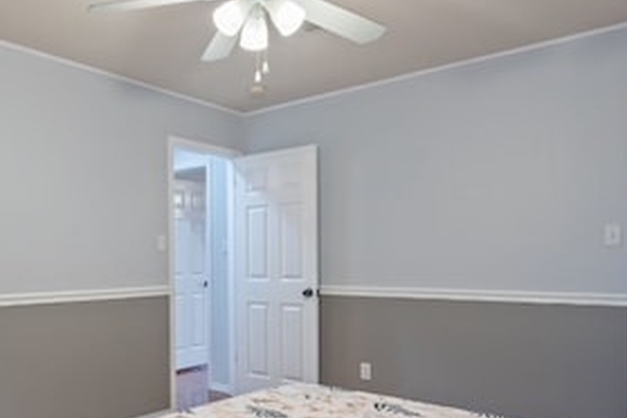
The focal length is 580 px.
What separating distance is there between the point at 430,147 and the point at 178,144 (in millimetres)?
1695

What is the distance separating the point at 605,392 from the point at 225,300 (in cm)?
293

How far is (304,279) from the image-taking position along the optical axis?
4.37 m

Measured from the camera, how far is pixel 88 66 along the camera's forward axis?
3499 mm

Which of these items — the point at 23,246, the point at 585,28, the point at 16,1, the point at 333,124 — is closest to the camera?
the point at 16,1

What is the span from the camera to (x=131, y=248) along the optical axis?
3.73 metres

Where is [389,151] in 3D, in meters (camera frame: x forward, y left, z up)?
(4.22, -0.45, 0.36)

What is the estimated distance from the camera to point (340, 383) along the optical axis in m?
4.21

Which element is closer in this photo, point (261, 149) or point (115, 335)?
point (115, 335)

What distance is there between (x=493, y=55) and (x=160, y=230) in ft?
7.59

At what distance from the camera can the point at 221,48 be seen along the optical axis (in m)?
2.56

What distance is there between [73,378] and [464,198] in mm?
2661

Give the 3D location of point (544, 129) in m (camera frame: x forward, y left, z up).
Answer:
(3.78, -1.23, 0.42)

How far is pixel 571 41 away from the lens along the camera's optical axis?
3.73 m

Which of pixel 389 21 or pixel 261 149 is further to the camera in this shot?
pixel 261 149

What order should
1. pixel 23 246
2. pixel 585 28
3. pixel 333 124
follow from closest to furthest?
pixel 23 246
pixel 585 28
pixel 333 124

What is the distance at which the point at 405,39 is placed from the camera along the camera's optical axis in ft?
11.5

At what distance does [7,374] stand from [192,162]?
10.8 ft

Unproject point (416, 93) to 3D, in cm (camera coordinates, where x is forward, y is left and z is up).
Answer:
(414, -60, 73)

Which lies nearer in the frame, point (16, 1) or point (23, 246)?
point (16, 1)

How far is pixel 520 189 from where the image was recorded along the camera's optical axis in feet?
12.5

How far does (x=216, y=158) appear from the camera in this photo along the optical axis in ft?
16.6

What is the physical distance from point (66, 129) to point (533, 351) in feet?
9.96
